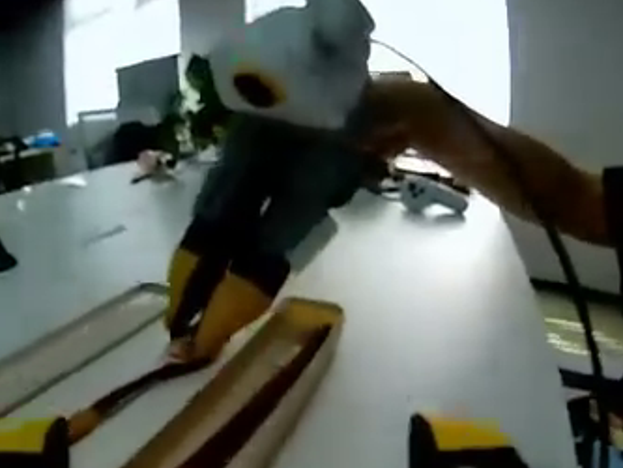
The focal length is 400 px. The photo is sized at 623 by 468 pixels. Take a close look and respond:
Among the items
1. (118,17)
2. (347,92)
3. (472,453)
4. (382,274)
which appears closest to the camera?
(472,453)

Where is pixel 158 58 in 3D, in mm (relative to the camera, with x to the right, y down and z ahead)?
(-1089, -1320, 2534)

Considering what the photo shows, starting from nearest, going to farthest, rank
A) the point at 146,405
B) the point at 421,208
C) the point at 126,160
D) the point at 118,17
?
the point at 146,405, the point at 421,208, the point at 126,160, the point at 118,17

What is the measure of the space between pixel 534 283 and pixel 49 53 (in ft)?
16.620

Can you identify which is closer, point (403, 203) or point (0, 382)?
point (0, 382)

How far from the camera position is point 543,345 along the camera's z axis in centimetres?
29.3

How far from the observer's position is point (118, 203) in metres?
0.702

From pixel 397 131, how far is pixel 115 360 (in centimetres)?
25.5

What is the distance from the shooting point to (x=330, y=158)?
0.666 ft

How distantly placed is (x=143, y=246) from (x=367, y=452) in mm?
398

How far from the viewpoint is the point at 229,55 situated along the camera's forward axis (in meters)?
0.171

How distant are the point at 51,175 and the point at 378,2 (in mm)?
2746

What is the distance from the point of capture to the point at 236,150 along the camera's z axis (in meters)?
0.218

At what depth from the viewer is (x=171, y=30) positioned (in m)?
2.788

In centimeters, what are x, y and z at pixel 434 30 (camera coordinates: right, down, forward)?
(80.2, -122.5, 208.4)

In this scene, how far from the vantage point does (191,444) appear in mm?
182

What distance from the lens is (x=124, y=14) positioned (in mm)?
2879

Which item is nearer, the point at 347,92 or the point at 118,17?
the point at 347,92

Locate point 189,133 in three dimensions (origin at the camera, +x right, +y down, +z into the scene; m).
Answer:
(-0.300, -0.256, 0.929)

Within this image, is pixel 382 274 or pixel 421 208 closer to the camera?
pixel 382 274

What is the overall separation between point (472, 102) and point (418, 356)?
2.249 meters

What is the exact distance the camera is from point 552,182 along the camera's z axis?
0.878 ft

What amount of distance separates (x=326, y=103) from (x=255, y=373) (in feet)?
0.581
